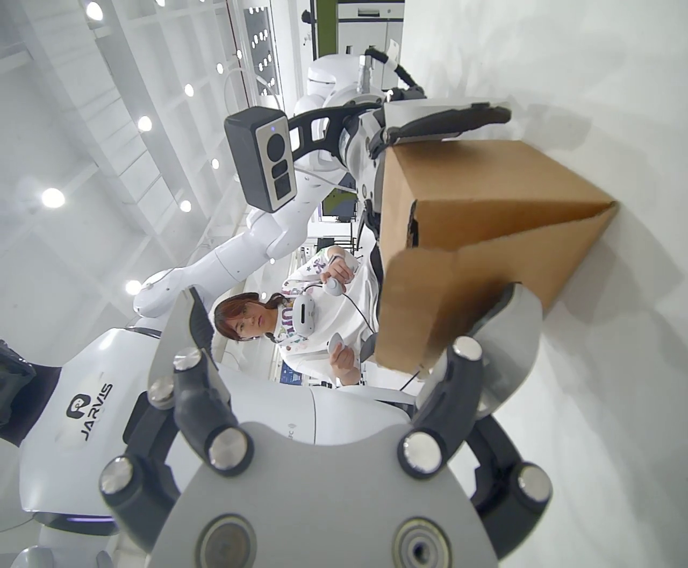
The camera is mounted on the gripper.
pixel (150, 35) z-depth: 370 cm
farther object (pixel (66, 194) | pixel (103, 432)): Pixel (66, 194)
relative depth pixel (323, 345) wrt pixel (600, 62): 86 cm
closest to lens, pixel (450, 364) or pixel (517, 171): Pixel (450, 364)
true distance pixel (150, 35) to pixel (600, 62): 599 cm
